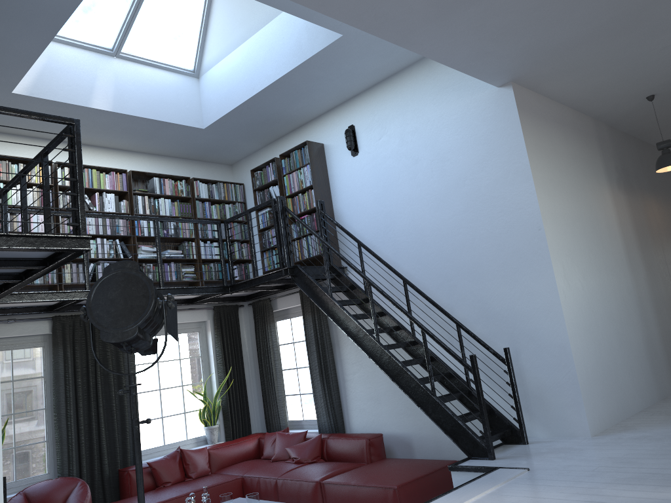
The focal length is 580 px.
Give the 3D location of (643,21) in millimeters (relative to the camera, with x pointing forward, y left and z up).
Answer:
(4814, -2556, 1717)

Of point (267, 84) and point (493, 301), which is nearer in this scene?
point (493, 301)

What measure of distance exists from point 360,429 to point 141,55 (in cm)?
514

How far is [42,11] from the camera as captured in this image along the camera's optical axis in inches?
183

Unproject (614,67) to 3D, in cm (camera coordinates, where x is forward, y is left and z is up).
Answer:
(566, -272, 156)

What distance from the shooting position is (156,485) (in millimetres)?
6450

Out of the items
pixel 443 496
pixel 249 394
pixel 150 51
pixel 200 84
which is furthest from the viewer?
pixel 249 394

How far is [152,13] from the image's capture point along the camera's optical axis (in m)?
6.58

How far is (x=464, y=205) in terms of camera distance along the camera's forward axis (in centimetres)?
593

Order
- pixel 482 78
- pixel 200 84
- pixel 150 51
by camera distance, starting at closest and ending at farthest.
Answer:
pixel 482 78, pixel 150 51, pixel 200 84

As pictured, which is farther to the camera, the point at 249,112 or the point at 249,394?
the point at 249,394

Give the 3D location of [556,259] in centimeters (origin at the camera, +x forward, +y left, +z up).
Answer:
(534, -203, -28)

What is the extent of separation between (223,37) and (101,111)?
167 centimetres

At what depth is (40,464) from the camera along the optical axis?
624cm

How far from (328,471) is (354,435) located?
0.64 m

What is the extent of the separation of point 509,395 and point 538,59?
9.94 ft

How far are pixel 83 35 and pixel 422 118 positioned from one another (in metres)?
3.86

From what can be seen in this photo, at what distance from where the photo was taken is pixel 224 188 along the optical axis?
329 inches

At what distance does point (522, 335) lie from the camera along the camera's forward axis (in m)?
5.42

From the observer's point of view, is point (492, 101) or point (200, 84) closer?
point (492, 101)

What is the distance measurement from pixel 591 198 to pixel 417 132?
203cm

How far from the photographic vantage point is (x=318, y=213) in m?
7.02

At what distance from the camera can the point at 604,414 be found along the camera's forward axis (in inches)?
206
